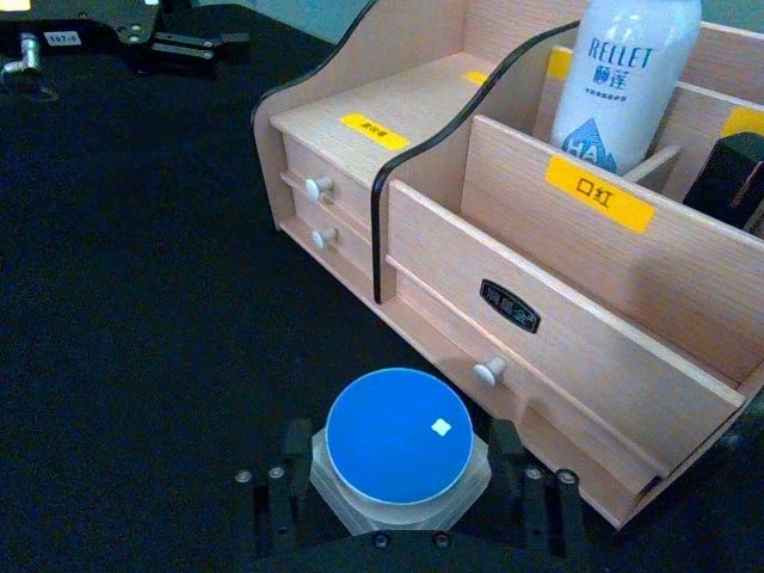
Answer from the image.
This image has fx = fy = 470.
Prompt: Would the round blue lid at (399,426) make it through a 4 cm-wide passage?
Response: No.

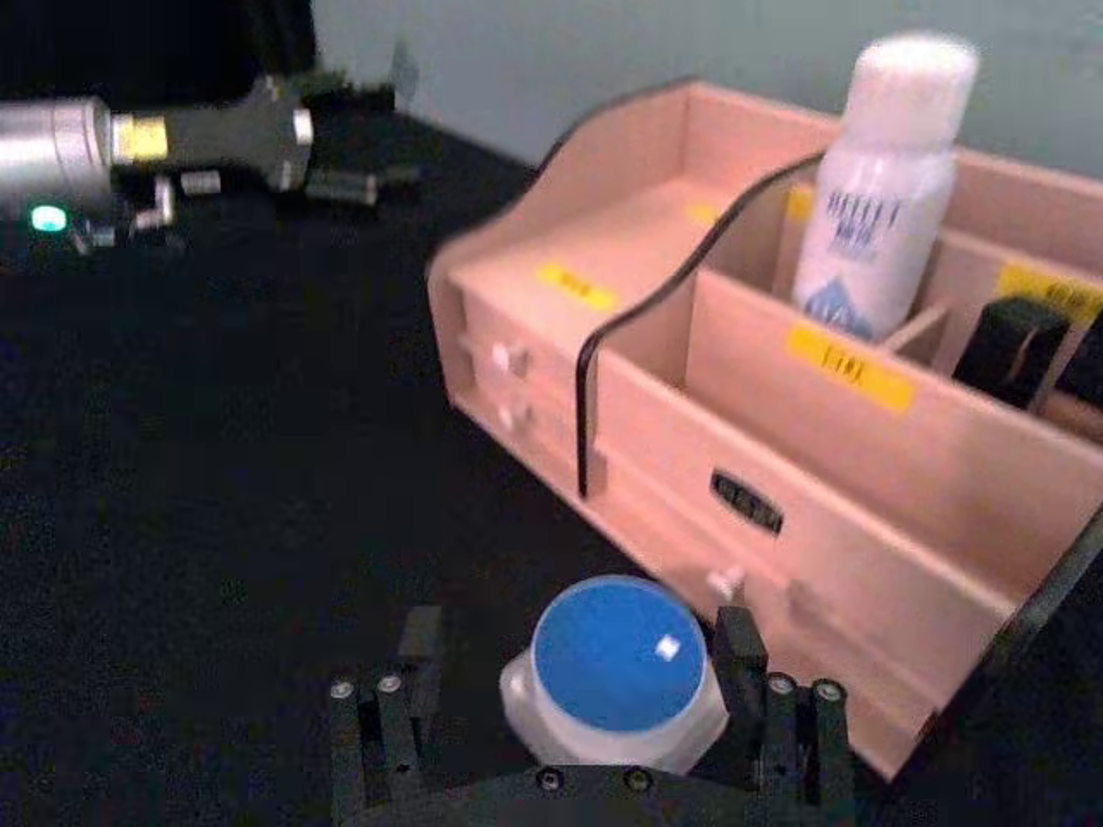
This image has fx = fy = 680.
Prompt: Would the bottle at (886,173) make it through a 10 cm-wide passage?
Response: Yes.

